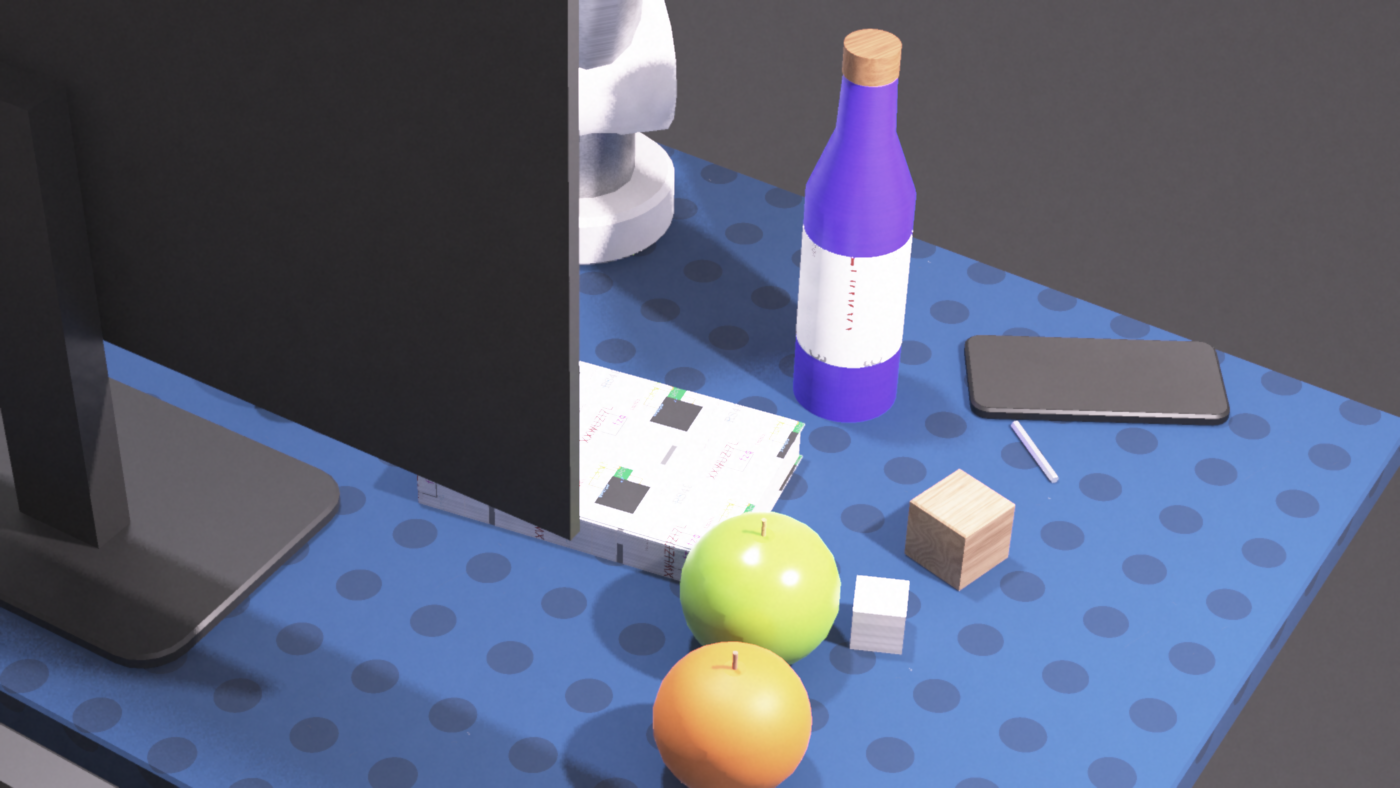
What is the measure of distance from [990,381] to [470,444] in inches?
15.98

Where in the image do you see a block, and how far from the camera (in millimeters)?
(959, 529), 1310 millimeters

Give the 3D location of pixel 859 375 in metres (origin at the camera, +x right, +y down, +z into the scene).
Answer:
(0.090, -0.010, 1.417)

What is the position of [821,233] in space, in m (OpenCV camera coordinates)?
(0.066, -0.087, 1.367)

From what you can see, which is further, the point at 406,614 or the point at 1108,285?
the point at 1108,285

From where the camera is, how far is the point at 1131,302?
2710mm

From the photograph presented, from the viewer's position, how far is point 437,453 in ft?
3.86

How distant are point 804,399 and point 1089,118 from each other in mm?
1639

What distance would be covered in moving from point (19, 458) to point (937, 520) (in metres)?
0.48

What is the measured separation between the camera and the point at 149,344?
1248 millimetres

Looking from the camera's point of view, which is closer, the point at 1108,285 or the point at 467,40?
the point at 467,40

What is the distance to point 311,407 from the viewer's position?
1.21 metres

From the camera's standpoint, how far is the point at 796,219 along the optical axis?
5.234ft

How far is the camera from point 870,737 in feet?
4.09

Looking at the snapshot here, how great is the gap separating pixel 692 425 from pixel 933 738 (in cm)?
24.3

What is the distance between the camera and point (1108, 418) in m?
1.44

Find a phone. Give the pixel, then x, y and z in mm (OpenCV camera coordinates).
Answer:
(1095, 380), at (229, -8, 1462)

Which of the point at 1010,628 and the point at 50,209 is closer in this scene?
the point at 50,209

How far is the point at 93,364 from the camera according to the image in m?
1.26
